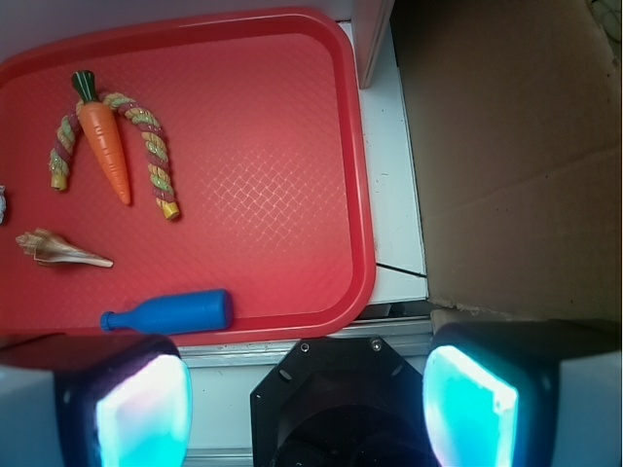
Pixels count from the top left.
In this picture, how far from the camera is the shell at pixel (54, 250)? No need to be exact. 27 cm
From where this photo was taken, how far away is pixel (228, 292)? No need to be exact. 28 cm
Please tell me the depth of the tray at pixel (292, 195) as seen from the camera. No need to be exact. 29 cm
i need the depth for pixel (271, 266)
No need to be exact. 29 cm
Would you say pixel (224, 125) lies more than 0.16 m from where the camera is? yes
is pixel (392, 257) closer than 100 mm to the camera no
